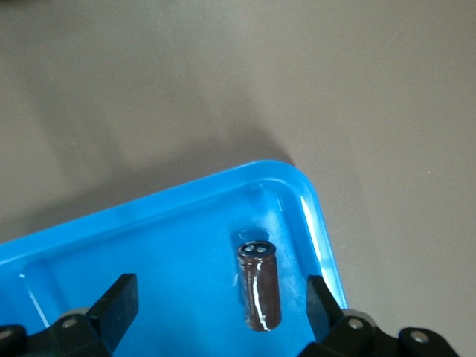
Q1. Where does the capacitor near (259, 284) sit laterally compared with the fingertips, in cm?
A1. 2.4 to the right

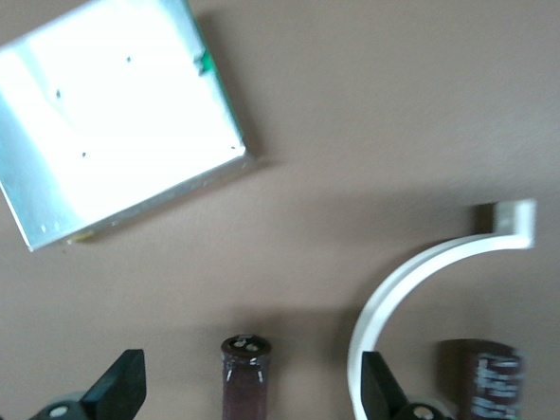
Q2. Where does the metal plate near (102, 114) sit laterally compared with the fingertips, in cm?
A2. 7.8 to the left

